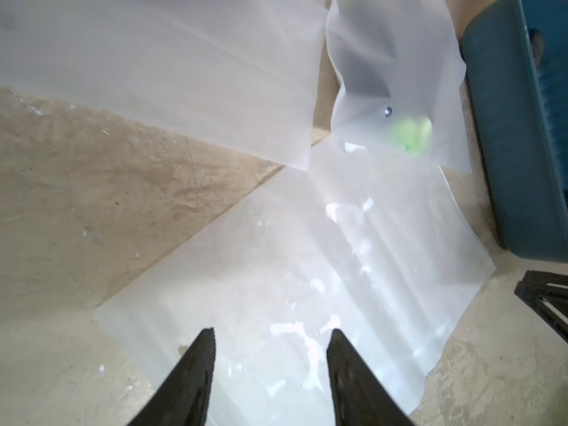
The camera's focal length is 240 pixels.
distance the surface at (255, 186) to the surface at (129, 89) = 10.7 cm
the surface at (11, 228) ↔ the surface at (252, 181) distance = 14.5 cm
depth to the surface at (129, 89) = 15.8 cm
range the surface at (176, 197) to the surface at (484, 312) = 38.5 cm
sensor-to-surface at (176, 197) distance = 16.5 cm
the surface at (484, 312) depth (from camera) = 31.6 cm
the surface at (255, 186) camera distance = 19.1 cm
the surface at (11, 228) distance to camera = 12.6 cm
